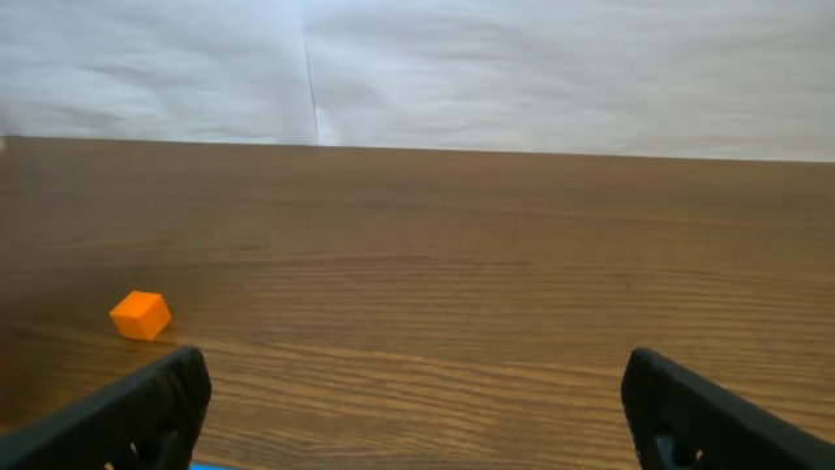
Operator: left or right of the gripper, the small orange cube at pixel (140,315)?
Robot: Left
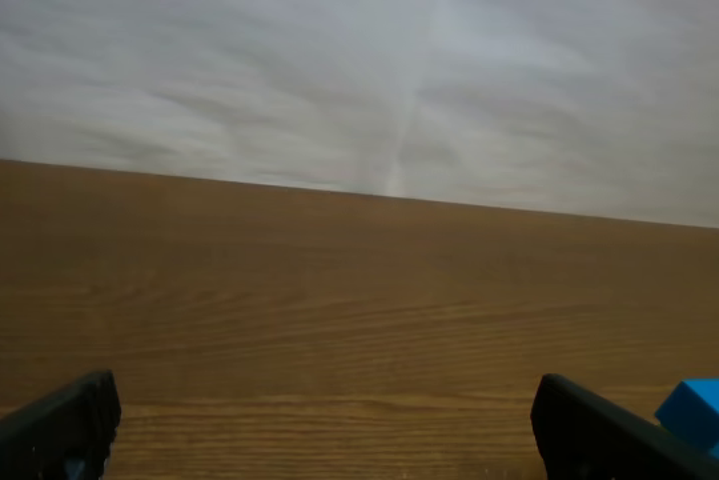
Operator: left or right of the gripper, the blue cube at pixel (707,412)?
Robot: Right
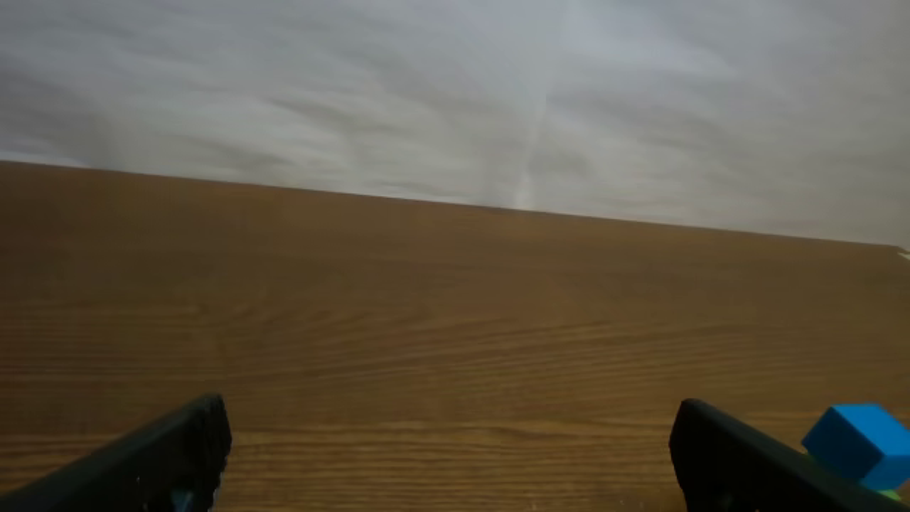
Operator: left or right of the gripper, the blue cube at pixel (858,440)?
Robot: Right
